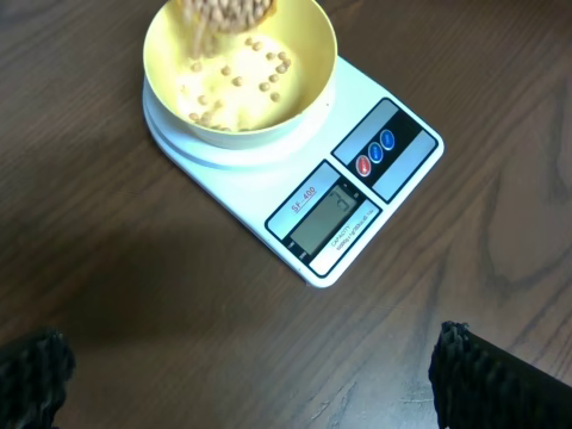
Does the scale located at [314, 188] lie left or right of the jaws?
right
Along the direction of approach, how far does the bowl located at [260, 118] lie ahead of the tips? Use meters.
about 0.196 m
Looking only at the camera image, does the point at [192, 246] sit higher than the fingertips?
yes
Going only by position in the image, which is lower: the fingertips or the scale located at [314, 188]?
the fingertips
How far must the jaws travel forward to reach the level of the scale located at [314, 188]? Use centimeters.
about 18.2 cm
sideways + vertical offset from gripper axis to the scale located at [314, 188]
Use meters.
right: 0.042 m and down: 0.031 m
